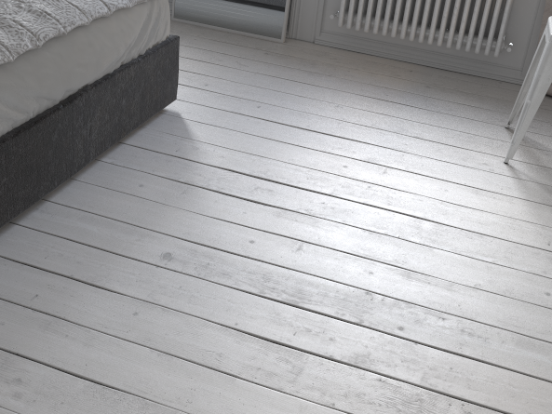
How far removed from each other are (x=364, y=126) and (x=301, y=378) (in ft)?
5.55

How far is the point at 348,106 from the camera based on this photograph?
3.73 m

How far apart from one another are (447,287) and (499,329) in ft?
0.72

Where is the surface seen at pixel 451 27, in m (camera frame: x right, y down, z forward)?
(0.87, -0.89, 4.12)

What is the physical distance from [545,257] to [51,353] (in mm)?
1606

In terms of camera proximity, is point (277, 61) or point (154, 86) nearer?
point (154, 86)

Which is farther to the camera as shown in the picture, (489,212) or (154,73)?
(154,73)

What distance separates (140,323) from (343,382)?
1.84 feet

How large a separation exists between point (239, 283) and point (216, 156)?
842 mm

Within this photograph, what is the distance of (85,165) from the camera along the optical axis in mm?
2869

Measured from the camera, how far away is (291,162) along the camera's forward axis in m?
3.16

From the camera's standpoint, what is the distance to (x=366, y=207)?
2901mm

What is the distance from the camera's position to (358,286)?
2.47m

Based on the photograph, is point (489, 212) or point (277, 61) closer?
point (489, 212)

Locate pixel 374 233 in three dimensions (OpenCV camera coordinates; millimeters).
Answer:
(326, 89, 2745)

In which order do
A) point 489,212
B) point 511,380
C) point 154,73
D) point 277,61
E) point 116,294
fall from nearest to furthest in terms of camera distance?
1. point 511,380
2. point 116,294
3. point 489,212
4. point 154,73
5. point 277,61

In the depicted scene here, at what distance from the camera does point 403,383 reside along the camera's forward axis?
2.10 m

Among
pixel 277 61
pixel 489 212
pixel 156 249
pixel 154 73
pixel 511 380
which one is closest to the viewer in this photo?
pixel 511 380

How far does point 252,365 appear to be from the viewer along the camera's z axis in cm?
211

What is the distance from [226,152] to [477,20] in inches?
65.4

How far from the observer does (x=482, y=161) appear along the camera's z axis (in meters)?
3.35

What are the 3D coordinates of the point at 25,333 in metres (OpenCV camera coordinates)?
(-0.65, 0.33, 2.11)

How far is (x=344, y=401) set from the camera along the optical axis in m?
2.03
